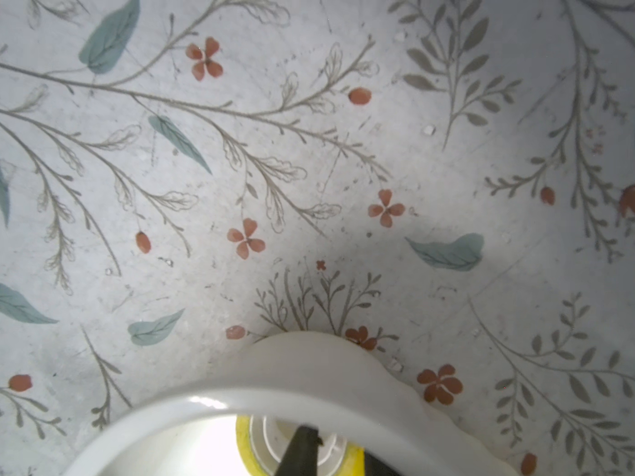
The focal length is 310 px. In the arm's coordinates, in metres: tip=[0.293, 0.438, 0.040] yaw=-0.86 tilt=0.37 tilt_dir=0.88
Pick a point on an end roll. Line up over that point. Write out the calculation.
End roll: pixel (252, 453)
Where the gripper would land: (351, 390)
Error right in the picture ≈ -0.040 m
Error up in the picture ≈ -0.024 m
Picture right, in the arm's axes = (cos(yaw), sin(yaw)) = (cos(-0.86), sin(-0.86)) = (0.652, -0.758)
Picture up, in the arm's axes = (-sin(yaw), cos(yaw)) = (0.758, 0.652)
Move = error right · picture right + error up · picture up = -0.040 · (0.652, -0.758) + (-0.024) · (0.758, 0.652) = (-0.044, 0.015) m
Goal = tip + move = (0.293, 0.438) + (-0.044, 0.015) = (0.249, 0.453) m
Length of the move = √((-0.044)² + 0.015²) = 0.046 m
Already lined up (within 0.02 m)? 0.046 ≥ 0.02, so no
